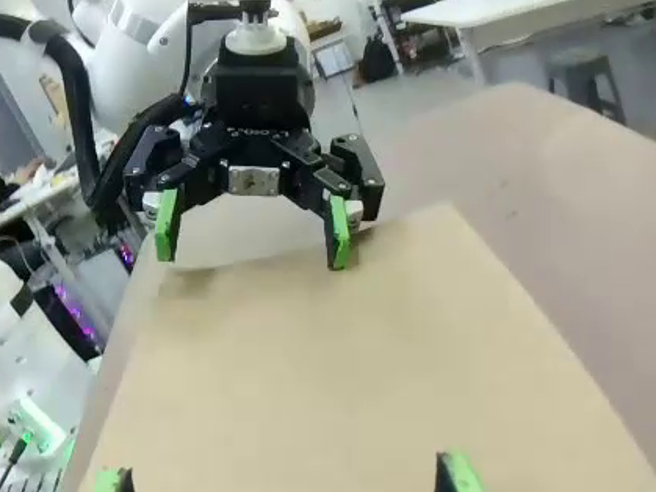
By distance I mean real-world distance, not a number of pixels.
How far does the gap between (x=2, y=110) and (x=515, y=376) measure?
5.838 meters

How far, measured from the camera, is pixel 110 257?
7.168 ft

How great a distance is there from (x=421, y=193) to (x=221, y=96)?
28.0 centimetres

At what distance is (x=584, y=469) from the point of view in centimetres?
15.3

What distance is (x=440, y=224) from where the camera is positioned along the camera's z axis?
0.325 m

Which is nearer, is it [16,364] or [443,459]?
[443,459]

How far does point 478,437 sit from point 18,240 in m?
2.283

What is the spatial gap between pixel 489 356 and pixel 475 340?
12 mm

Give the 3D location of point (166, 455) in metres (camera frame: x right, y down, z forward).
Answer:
(-0.059, 0.077, 0.192)

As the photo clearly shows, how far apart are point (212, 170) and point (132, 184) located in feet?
0.167

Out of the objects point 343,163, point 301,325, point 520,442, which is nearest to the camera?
point 520,442

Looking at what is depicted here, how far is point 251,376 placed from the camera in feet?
0.754

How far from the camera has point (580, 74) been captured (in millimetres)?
2233

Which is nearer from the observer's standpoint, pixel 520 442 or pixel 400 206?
pixel 520 442

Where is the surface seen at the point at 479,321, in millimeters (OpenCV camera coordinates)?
(65, 31, 233)

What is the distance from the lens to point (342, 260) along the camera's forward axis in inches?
11.86

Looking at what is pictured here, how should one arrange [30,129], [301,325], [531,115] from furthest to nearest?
[30,129] → [531,115] → [301,325]

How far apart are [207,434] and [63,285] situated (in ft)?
6.932

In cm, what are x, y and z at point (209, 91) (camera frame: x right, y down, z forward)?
(-7.8, -10.5, 36.4)

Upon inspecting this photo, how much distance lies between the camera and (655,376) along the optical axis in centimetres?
27.4

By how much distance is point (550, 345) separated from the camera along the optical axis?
0.682 ft

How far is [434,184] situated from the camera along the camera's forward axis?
1.915ft

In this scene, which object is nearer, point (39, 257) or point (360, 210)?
point (360, 210)
